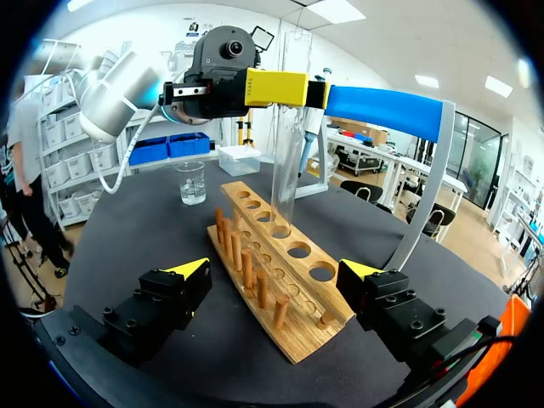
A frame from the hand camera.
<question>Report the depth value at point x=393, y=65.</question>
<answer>It's 254.6 cm away.</answer>
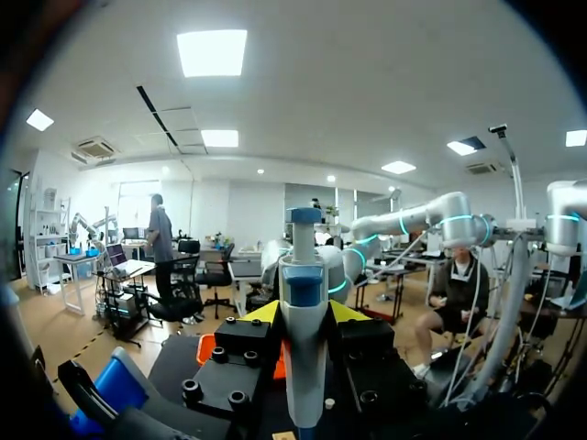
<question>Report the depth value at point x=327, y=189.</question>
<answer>It's 581.3 cm away.</answer>
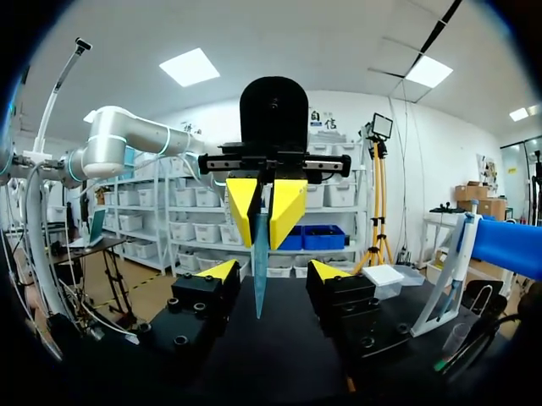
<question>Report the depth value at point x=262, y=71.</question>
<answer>It's 185.0 cm away.</answer>
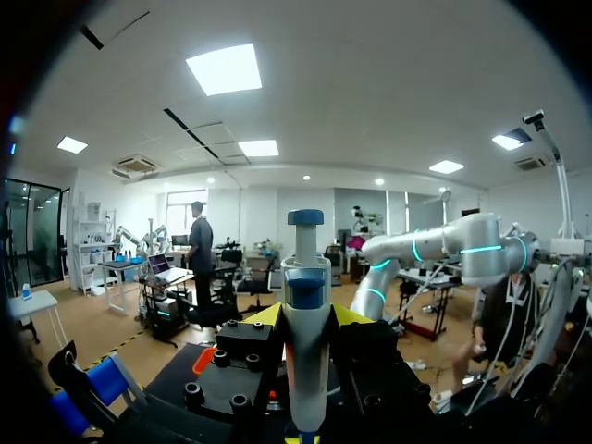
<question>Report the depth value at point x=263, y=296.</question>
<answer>It's 338.3 cm away.</answer>
